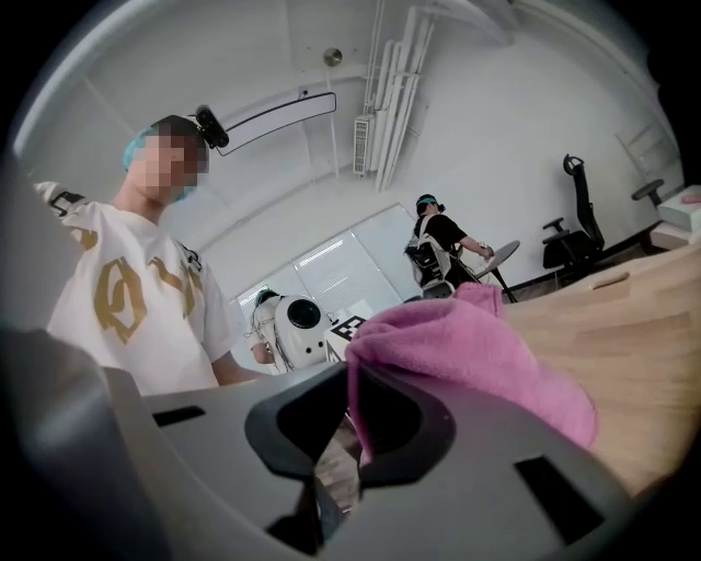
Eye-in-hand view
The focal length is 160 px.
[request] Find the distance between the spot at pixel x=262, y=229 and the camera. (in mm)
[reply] It's 2588 millimetres away.
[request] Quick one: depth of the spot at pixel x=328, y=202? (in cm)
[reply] That's 274.7 centimetres.
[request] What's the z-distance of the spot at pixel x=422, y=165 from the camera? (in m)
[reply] I'd estimate 2.128 metres.
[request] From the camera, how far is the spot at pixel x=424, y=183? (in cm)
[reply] About 229.4 centimetres from the camera.
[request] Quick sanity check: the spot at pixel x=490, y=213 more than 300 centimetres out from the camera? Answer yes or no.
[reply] No.
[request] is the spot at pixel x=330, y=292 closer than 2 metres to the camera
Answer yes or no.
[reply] No.
